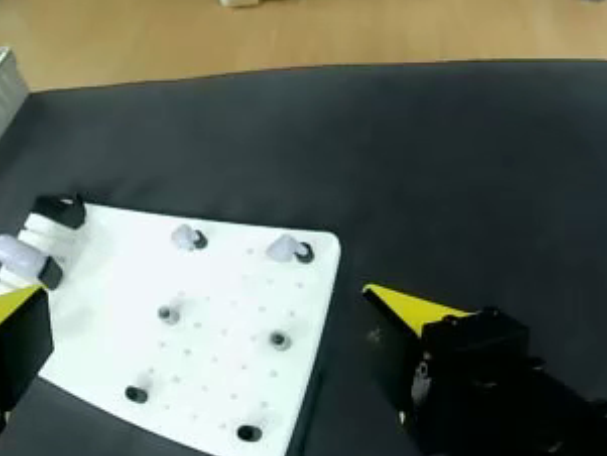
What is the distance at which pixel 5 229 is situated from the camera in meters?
0.374

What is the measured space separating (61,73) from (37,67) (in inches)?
13.06

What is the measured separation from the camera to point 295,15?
1707 millimetres

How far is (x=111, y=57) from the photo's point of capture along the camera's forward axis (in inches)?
74.38

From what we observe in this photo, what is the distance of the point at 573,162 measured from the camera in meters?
0.279

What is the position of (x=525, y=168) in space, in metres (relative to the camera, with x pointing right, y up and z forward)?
(0.168, 0.036, 0.288)

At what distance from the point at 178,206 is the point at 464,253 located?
0.737 feet

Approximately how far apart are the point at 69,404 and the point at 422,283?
0.857 feet

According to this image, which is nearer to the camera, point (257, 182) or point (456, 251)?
point (456, 251)

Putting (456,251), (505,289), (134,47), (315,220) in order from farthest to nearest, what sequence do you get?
(134,47) > (315,220) > (456,251) > (505,289)

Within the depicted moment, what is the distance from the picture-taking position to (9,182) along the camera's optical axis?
413mm

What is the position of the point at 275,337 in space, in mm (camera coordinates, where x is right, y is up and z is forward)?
(-16, -69, 262)

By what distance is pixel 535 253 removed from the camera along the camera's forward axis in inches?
10.12

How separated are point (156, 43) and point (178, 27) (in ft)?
0.468

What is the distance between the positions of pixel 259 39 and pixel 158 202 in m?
1.533

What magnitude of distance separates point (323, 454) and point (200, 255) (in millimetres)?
166

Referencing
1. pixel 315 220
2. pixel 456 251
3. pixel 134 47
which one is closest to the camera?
pixel 456 251

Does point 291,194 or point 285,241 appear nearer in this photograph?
point 285,241

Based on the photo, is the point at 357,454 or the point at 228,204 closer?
the point at 357,454

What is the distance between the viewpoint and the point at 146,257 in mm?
313

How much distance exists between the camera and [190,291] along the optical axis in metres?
0.292

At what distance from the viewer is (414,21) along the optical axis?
5.014 feet

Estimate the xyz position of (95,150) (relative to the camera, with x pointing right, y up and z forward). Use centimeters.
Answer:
(-21.6, 7.7, 40.5)
